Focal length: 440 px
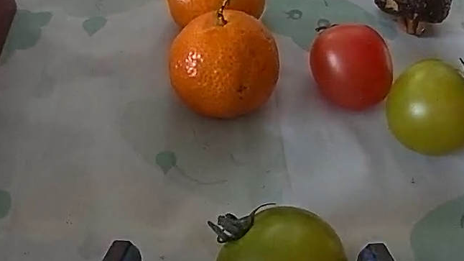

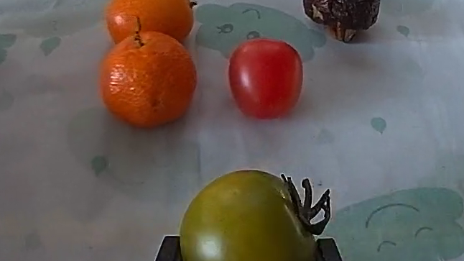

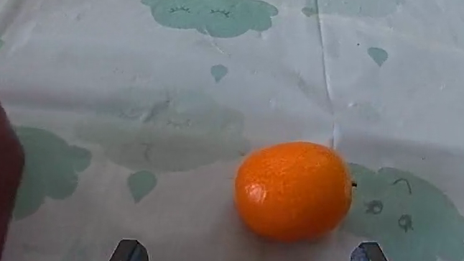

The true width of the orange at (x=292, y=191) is 0.041 metres.
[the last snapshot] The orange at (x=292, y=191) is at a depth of 0.142 metres.
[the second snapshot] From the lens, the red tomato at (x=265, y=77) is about 0.176 metres away.
